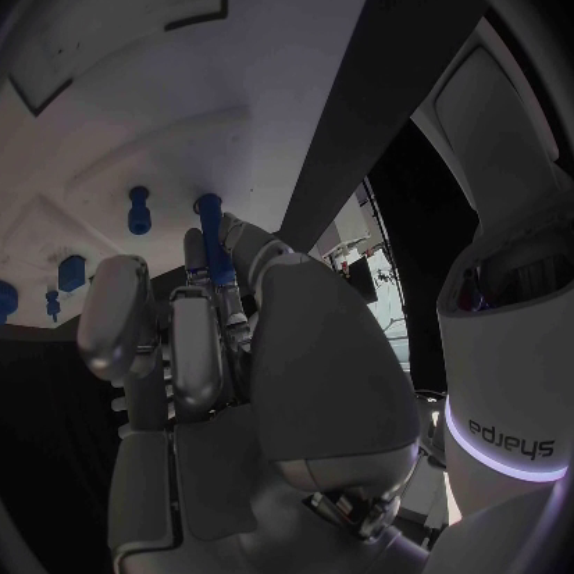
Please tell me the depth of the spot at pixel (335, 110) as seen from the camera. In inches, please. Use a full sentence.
In camera coordinates, the spot at pixel (335, 110) has a depth of 4.1 in.
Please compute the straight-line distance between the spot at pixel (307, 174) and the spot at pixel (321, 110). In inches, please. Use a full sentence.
The spot at pixel (321, 110) lies at a distance from the spot at pixel (307, 174) of about 2.5 in.
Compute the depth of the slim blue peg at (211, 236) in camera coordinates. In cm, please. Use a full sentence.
Looking through the camera, the slim blue peg at (211, 236) is about 12.4 cm away.
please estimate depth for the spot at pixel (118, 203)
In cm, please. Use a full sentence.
The camera sees the spot at pixel (118, 203) at a depth of 8.1 cm.
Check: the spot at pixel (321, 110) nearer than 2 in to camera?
no
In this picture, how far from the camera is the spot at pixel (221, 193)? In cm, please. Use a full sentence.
Relative to the camera, the spot at pixel (221, 193) sits at a depth of 13.0 cm.
